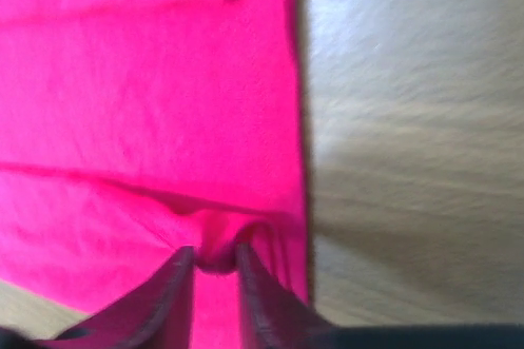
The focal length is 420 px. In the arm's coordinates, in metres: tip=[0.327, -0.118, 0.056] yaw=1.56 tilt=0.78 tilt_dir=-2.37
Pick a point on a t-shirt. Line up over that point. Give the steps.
T-shirt: pixel (102, 102)
Where the gripper would land: (234, 241)
Offset right in the image ≈ -0.083 m
Offset up in the image ≈ 0.045 m
Image right, in the arm's axes = (cos(yaw), sin(yaw)) = (cos(1.56), sin(1.56)) = (0.011, 1.000)
Image up, in the arm's axes = (-sin(yaw), cos(yaw)) = (-1.000, 0.011)
Move = offset right * image right + offset up * image up = -0.083 * (0.011, 1.000) + 0.045 * (-1.000, 0.011) = (-0.046, -0.083) m
New position = tip + move = (0.327, -0.118) + (-0.046, -0.083) = (0.281, -0.201) m
Distance to move = sqrt((-0.046)^2 + (-0.083)^2) = 0.095 m
Already lined up (within 0.02 m)? 0.095 >= 0.02, so no
